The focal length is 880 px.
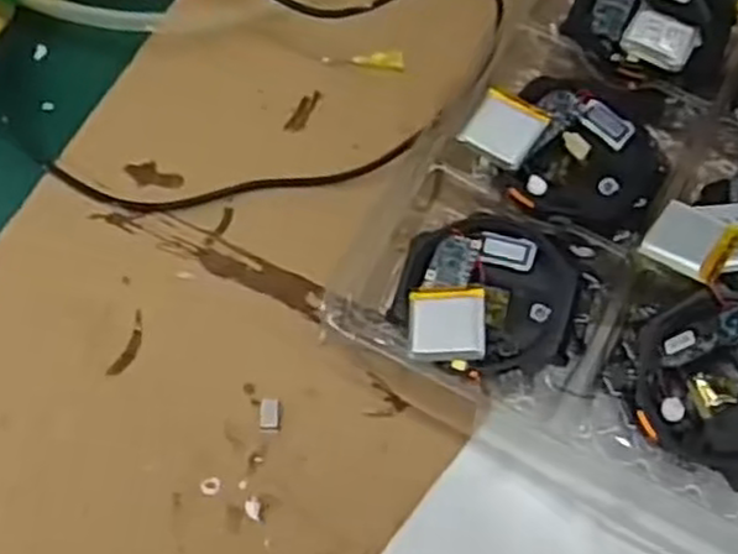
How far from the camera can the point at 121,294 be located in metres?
0.310

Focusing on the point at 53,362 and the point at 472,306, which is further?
the point at 53,362

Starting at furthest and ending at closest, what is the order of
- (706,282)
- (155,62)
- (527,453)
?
1. (155,62)
2. (527,453)
3. (706,282)

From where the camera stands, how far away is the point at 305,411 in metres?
0.285

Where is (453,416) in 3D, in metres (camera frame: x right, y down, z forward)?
(0.027, 0.044, 0.277)

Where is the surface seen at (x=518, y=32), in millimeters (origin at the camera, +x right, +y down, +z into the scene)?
(52, -84, 304)

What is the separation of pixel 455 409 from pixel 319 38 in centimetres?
15.5

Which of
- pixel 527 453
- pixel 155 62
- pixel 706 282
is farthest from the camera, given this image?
pixel 155 62

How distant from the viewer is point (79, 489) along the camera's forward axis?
0.285 metres

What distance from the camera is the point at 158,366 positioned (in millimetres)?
298

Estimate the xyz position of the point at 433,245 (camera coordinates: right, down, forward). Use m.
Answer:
(0.019, -0.009, 0.263)

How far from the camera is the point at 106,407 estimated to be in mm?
294

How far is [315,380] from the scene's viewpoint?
0.289m

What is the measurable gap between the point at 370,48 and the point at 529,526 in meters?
0.186

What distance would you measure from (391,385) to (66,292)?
4.60 inches

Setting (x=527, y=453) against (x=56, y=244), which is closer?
(x=527, y=453)

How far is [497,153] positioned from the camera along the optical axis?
27.0 cm

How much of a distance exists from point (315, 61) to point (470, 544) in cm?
18.8

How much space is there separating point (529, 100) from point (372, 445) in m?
0.121

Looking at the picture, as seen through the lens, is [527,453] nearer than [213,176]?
Yes

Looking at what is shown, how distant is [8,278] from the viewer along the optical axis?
0.315 m

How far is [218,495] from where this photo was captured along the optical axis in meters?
0.278

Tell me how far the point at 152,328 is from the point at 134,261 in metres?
0.027
